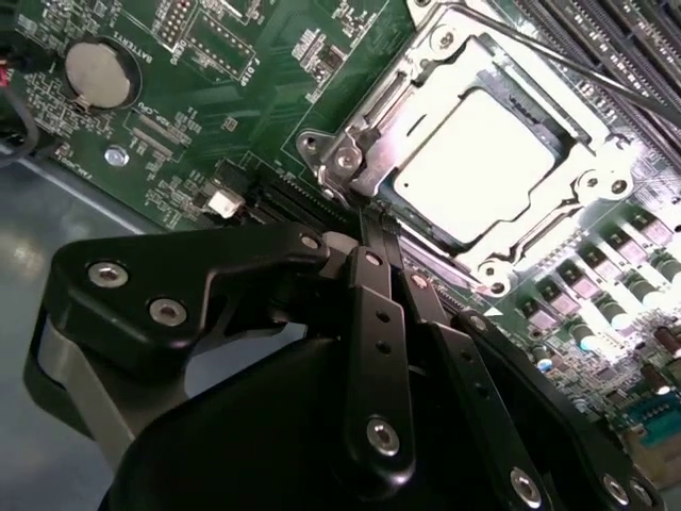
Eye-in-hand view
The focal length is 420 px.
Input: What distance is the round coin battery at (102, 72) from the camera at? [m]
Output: 0.130 metres or so.
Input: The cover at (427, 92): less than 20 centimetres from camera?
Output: Yes.
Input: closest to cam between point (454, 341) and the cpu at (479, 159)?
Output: Looks like point (454, 341).
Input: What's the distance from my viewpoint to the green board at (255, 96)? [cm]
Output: It's roughly 13.8 centimetres from the lens.
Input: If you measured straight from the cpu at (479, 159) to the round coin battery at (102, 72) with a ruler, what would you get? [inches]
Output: Around 4.8 inches, point to point.
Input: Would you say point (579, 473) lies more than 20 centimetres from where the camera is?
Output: No.
